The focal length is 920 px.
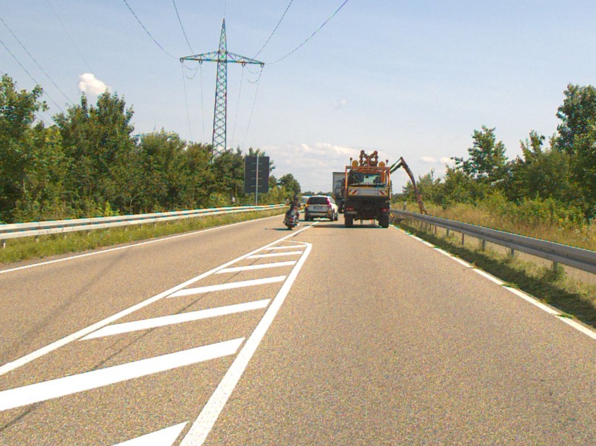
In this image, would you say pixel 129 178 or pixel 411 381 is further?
pixel 129 178

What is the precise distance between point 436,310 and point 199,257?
10.7 meters

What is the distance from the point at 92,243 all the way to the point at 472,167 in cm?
4821

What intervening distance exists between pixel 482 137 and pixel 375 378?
204 ft

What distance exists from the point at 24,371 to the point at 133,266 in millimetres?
11182

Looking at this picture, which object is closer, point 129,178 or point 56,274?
point 56,274

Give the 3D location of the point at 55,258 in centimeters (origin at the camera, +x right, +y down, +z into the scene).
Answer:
(-549, 77, 2100)

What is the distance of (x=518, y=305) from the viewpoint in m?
12.8

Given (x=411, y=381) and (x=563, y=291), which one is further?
(x=563, y=291)

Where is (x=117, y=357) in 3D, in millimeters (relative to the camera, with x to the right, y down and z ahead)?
(-1670, 1196, 8614)

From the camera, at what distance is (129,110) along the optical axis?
184 ft

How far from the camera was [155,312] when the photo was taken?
11.9m

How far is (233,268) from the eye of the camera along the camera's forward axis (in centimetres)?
1911

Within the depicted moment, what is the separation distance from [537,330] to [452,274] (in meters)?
7.49

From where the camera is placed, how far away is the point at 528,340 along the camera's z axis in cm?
986

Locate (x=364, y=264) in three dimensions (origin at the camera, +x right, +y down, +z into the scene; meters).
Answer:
(1.47, 0.88, 20.11)

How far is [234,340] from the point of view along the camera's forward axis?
9.76 m

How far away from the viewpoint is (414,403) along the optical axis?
6.82 meters

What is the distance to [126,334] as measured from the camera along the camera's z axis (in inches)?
398

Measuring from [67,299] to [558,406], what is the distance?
8363mm

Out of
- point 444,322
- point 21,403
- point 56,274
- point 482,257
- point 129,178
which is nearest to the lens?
point 21,403

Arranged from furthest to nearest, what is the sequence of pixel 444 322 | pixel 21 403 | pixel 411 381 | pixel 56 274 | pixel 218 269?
pixel 218 269
pixel 56 274
pixel 444 322
pixel 411 381
pixel 21 403

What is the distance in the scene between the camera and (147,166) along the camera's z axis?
67.2 meters
